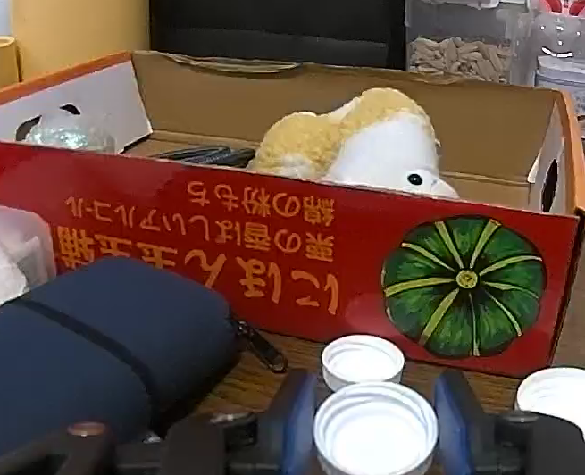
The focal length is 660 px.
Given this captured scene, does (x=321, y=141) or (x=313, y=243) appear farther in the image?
(x=321, y=141)

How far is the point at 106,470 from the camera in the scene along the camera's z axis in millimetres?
86

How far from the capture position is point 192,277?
0.273 meters

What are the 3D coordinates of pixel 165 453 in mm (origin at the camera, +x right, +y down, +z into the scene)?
(-18, 29, 87)

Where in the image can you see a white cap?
(375, 456)

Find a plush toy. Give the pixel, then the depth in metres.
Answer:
[357, 144], 0.318 metres

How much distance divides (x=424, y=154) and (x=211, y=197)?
11.4 cm

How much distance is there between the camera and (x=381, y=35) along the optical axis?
0.605 meters

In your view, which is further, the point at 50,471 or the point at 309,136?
the point at 309,136

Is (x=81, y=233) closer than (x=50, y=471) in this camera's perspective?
No

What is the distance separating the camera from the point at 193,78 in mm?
487

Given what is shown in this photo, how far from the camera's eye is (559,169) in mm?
307

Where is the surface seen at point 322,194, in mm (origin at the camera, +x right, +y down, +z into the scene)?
(11, -15, 236)

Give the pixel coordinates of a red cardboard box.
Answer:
(232, 229)

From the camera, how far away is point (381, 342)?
9.80 inches

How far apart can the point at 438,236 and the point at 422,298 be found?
2.7 cm

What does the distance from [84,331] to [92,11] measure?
0.442 m

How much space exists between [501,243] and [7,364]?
6.49 inches

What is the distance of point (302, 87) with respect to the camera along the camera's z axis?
1.511ft

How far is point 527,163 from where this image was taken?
42.4 centimetres
